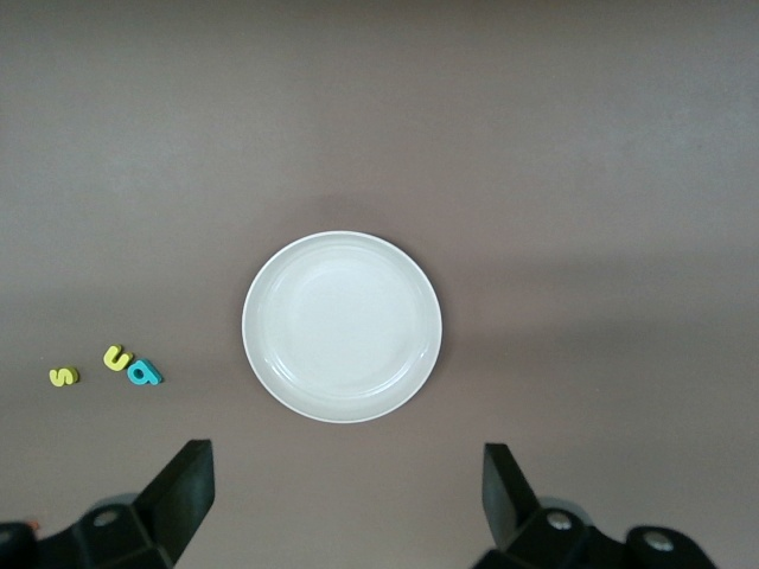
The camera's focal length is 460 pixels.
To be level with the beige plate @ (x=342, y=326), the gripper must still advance three hundred fifteen millimetres.
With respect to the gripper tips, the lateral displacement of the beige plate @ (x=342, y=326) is twenty-eight millimetres to the left.
